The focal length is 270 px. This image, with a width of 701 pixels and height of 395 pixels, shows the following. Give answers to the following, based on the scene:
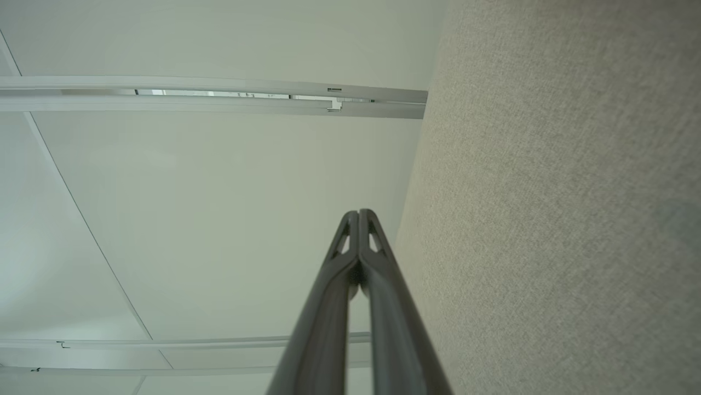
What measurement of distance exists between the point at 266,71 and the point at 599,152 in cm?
61.1

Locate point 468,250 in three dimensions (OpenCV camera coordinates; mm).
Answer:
(106, 48, 239)

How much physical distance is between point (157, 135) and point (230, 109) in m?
0.19

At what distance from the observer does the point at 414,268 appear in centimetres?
38.6

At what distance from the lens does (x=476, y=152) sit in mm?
234

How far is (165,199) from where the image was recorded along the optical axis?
711mm

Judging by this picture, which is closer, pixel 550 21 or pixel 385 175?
pixel 550 21

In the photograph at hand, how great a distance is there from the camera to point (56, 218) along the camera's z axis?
70.6 cm

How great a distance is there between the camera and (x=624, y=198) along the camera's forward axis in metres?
0.12

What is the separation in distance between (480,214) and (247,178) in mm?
616

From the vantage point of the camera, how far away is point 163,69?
576 millimetres

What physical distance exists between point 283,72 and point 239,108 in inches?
5.08

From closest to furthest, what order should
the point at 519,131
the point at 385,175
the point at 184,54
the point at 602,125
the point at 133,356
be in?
the point at 602,125, the point at 519,131, the point at 184,54, the point at 385,175, the point at 133,356

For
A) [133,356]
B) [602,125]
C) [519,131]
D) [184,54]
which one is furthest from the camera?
[133,356]

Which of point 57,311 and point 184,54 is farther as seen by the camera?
point 57,311

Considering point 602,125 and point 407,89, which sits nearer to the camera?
point 602,125

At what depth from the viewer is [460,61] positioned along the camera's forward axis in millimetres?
274

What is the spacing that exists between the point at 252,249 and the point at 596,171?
0.83m

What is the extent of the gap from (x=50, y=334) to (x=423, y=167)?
1.42 meters

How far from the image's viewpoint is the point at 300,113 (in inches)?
25.37

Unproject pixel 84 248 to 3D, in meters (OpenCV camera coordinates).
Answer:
(-0.774, 0.154, 0.757)

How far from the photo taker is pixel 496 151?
0.21 metres

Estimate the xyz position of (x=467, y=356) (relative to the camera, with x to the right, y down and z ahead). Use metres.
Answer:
(0.105, 0.142, 0.236)
